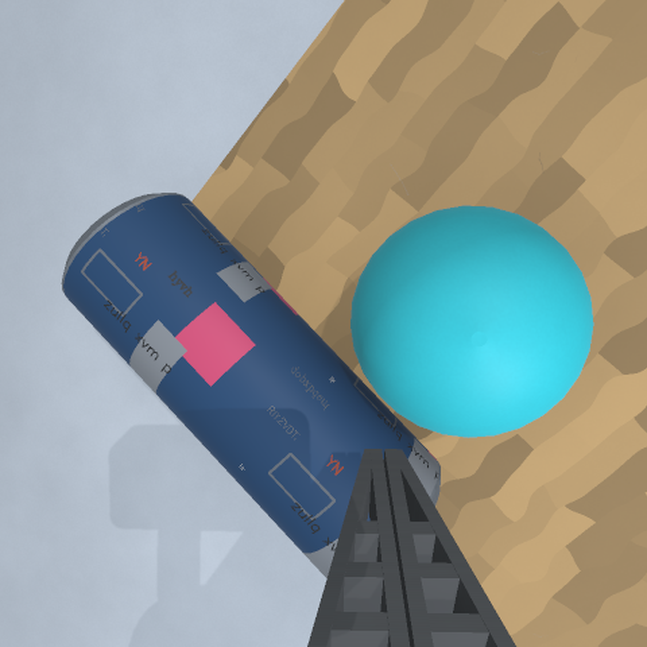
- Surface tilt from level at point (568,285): 49 degrees
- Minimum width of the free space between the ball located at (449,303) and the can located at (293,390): 0.5 cm
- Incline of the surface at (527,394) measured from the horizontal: 36 degrees
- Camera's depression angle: 77 degrees
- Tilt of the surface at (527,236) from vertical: 36 degrees
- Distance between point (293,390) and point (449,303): 5.3 cm
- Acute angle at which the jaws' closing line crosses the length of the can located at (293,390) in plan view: 45 degrees
